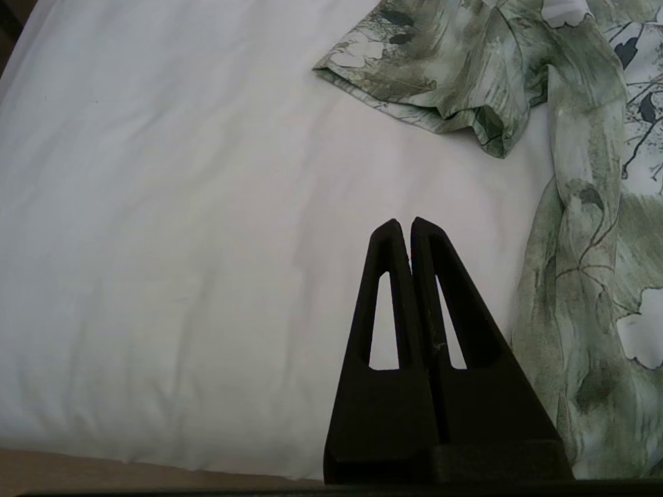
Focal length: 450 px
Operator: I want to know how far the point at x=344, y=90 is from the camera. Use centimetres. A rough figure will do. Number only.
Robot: 34
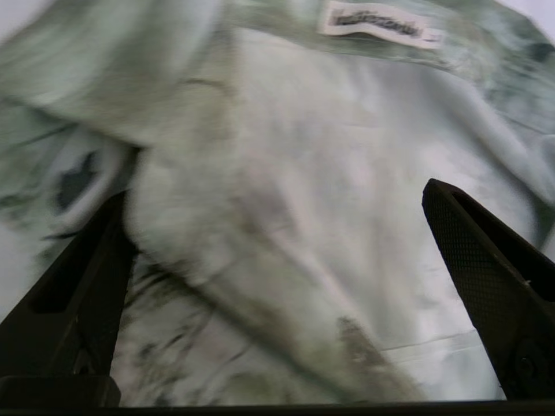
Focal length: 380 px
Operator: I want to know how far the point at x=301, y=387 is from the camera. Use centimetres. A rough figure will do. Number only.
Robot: 13
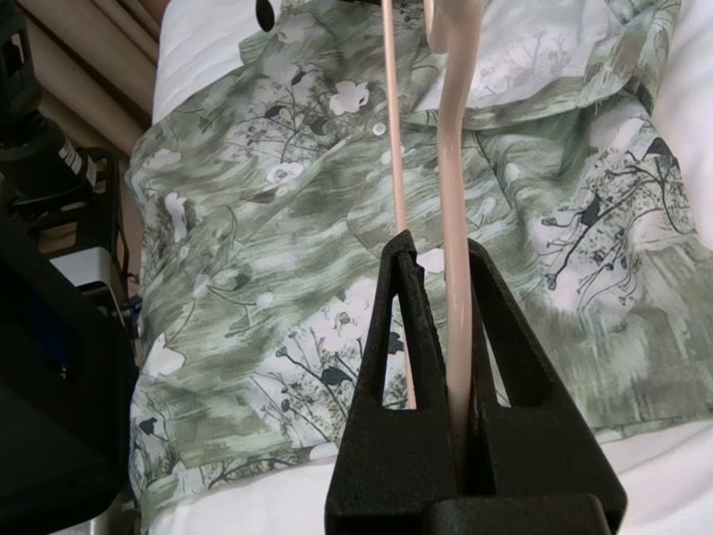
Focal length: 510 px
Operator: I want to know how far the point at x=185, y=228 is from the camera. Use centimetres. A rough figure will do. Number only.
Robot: 49
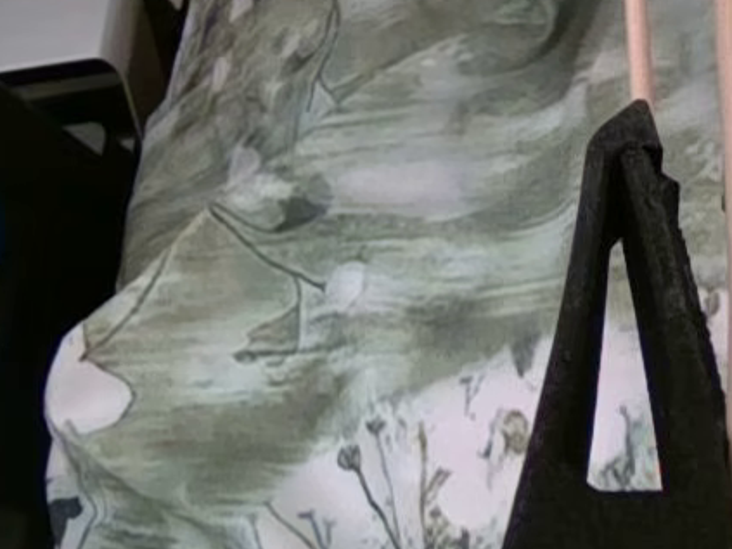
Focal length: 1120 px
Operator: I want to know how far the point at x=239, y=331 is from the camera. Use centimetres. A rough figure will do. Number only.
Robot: 33
